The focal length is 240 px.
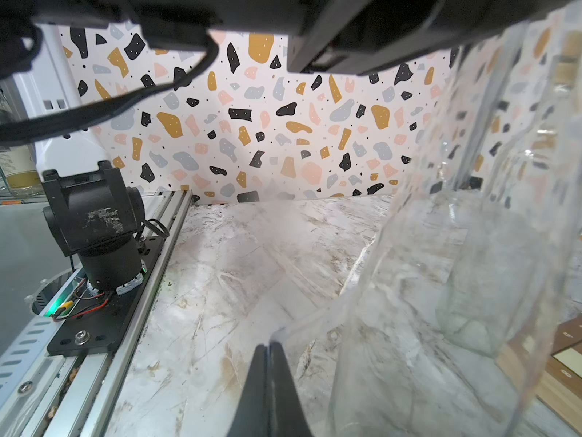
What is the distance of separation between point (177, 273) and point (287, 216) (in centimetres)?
23.8

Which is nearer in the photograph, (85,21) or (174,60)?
(85,21)

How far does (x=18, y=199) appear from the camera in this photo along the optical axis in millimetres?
516

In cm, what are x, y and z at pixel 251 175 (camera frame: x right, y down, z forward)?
(-10.2, -10.2, 61.5)

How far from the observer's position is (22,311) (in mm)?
271

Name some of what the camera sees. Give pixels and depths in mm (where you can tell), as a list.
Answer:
- label [302, 321]: 288 mm
- bottle [472, 265]

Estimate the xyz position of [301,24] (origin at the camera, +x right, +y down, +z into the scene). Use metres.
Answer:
(0.002, -0.048, 0.065)

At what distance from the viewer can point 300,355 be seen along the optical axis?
0.840 ft

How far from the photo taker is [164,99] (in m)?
0.508

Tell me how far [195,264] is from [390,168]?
1.811ft

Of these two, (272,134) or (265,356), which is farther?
(272,134)

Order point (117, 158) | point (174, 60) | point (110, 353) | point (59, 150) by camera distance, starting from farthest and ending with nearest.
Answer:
point (117, 158) → point (174, 60) → point (110, 353) → point (59, 150)

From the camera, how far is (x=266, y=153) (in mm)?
600

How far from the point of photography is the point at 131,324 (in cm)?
27.1

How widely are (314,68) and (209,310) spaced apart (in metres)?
0.280

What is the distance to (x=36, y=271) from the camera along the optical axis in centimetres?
33.0

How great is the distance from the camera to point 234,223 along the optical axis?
0.476 m

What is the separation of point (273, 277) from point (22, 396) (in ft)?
0.900
